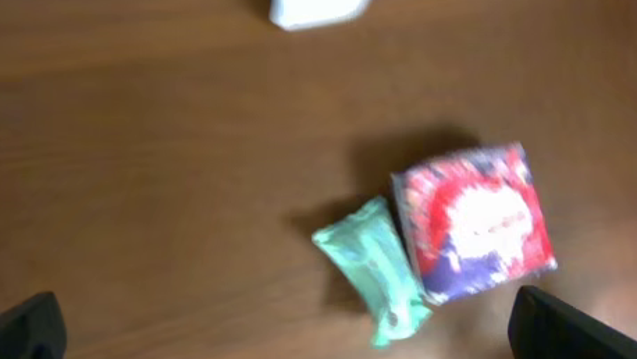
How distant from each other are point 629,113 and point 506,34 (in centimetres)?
18.3

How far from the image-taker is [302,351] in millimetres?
430

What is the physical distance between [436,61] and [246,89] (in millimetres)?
206

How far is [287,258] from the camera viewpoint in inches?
16.94

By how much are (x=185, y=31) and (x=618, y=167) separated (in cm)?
50.6

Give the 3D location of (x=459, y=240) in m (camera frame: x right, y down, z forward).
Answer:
(0.124, 0.053, 0.410)

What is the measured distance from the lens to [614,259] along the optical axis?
0.532 metres

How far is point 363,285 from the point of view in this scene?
1.370 ft

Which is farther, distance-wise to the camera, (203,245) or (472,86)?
(472,86)

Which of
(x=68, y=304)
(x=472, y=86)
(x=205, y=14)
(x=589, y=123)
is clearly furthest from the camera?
(x=589, y=123)

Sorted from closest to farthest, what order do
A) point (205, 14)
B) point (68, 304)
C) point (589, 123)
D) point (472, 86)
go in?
point (68, 304), point (205, 14), point (472, 86), point (589, 123)

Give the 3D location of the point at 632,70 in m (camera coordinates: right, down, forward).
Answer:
(0.377, -0.132, 0.556)

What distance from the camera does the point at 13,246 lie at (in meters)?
0.367

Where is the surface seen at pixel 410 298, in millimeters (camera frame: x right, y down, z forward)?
(82, 106, 416)

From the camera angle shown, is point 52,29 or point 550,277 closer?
point 52,29

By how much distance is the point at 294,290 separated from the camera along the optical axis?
430 millimetres

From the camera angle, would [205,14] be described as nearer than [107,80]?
No

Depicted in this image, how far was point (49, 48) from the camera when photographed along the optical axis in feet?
1.253

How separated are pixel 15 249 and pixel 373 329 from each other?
330mm

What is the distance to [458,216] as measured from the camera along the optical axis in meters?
0.411

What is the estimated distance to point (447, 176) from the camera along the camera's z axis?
0.415 metres

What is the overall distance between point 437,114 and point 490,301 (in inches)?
7.93

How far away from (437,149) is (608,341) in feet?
1.364
